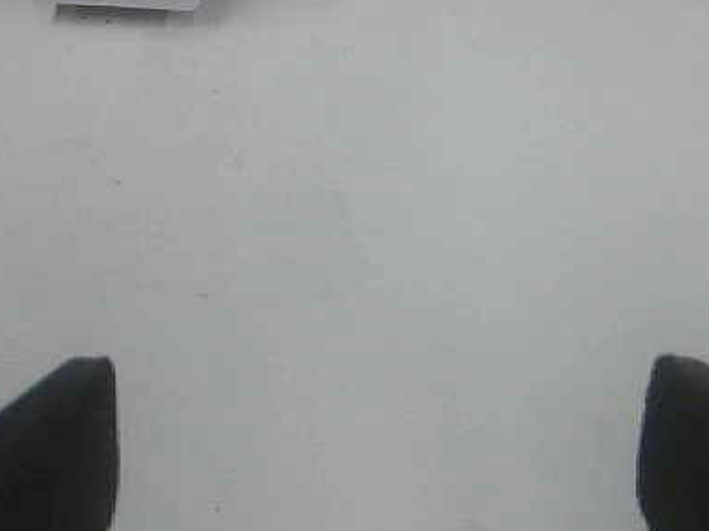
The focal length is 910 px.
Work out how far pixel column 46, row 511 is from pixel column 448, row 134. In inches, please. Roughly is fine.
~16 inches.
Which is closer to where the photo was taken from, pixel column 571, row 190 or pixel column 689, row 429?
Pixel column 689, row 429.
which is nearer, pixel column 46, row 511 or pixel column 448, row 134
Pixel column 46, row 511.
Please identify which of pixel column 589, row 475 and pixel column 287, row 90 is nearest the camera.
Pixel column 589, row 475.
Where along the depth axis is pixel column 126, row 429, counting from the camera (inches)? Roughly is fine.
~15 inches.
